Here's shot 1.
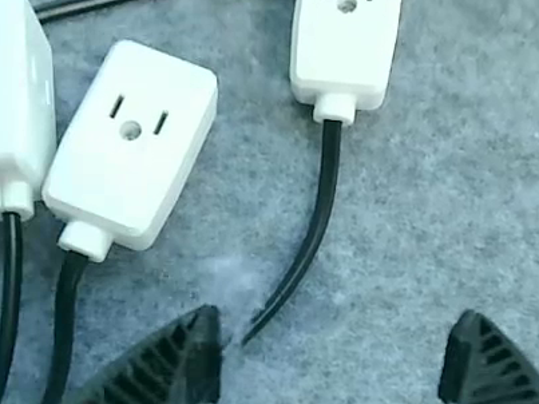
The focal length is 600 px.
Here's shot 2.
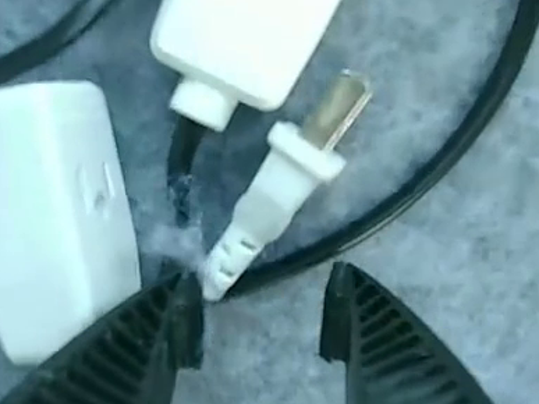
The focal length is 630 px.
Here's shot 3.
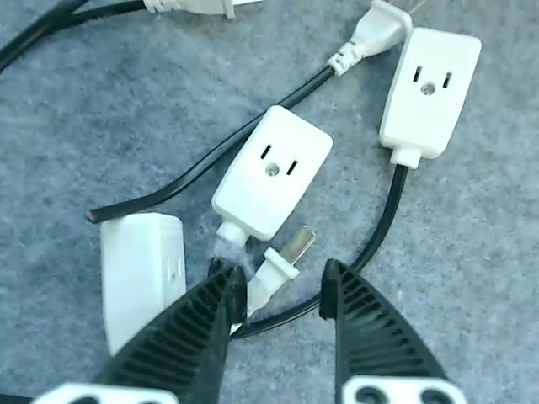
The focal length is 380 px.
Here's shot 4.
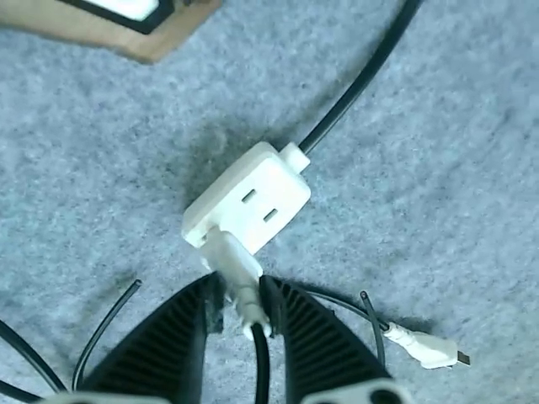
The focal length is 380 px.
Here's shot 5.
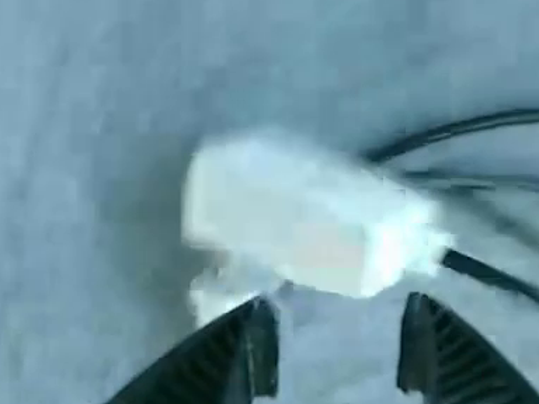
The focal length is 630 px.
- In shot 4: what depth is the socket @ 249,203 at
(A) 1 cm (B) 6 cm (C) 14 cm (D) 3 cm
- C
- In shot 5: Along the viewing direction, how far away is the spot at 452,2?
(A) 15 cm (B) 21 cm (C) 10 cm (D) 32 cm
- A
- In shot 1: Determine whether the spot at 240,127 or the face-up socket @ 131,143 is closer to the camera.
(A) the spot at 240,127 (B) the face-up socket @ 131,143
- B
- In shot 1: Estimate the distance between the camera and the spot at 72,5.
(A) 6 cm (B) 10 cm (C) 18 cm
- C
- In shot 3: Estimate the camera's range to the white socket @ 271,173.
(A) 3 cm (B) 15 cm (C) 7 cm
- B
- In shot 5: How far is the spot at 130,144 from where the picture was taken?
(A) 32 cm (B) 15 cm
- B
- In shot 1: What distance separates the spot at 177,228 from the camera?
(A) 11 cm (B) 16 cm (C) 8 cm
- B
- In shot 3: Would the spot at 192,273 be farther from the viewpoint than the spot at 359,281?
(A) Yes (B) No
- A
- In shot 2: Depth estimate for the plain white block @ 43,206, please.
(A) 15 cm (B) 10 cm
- B
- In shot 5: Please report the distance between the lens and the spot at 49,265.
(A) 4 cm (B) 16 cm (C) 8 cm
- B
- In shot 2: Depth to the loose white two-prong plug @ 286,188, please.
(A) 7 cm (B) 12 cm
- B
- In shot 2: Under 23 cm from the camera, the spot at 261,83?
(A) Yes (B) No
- A
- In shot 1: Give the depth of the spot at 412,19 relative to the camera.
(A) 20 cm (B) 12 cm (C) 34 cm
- A
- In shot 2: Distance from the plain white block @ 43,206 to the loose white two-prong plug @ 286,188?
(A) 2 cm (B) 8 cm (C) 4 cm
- C
